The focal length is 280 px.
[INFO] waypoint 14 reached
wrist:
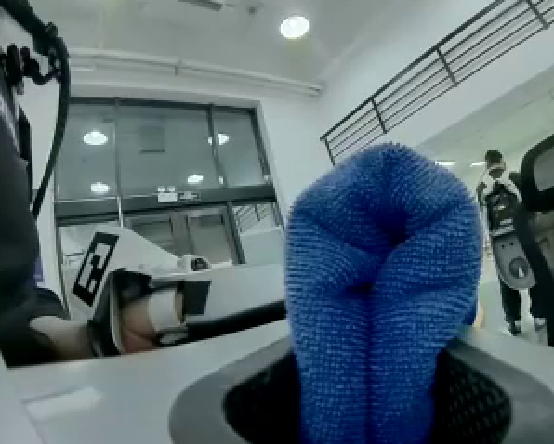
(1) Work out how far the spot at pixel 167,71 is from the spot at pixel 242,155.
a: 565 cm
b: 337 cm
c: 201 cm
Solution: c: 201 cm
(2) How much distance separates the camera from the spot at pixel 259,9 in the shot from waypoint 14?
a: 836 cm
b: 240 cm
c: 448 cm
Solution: c: 448 cm
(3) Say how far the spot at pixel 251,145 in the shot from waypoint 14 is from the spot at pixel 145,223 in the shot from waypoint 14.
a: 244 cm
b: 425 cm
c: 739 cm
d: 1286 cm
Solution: a: 244 cm
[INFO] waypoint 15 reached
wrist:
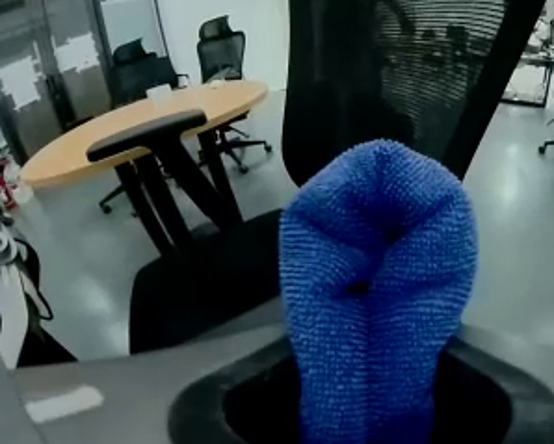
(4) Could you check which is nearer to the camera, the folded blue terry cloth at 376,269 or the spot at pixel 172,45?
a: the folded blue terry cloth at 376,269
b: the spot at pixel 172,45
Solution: a: the folded blue terry cloth at 376,269
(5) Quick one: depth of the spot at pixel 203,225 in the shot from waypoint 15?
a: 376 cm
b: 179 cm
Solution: b: 179 cm
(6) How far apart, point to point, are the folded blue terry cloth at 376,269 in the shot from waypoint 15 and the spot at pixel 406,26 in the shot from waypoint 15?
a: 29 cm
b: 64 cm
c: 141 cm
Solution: a: 29 cm
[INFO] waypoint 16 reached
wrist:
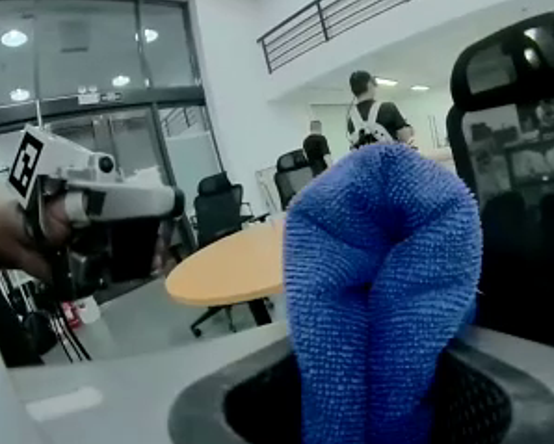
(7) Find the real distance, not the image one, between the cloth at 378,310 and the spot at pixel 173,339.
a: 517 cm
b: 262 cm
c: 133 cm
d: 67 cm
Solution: b: 262 cm
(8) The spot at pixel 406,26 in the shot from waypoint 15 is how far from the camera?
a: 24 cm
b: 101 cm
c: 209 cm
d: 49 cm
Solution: a: 24 cm
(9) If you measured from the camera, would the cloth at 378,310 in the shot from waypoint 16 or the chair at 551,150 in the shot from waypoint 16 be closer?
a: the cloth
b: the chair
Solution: a: the cloth
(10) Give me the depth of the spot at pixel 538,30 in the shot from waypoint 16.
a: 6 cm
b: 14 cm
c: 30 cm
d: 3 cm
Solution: c: 30 cm
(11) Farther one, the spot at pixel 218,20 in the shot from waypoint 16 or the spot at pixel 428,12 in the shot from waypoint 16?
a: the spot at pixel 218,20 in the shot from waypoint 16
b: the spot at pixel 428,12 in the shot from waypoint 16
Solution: a: the spot at pixel 218,20 in the shot from waypoint 16
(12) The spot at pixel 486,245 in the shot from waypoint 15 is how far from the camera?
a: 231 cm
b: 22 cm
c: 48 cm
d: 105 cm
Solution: d: 105 cm
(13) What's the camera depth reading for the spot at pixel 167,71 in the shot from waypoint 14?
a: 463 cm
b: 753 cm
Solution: a: 463 cm
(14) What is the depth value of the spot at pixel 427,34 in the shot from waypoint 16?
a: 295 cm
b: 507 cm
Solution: a: 295 cm
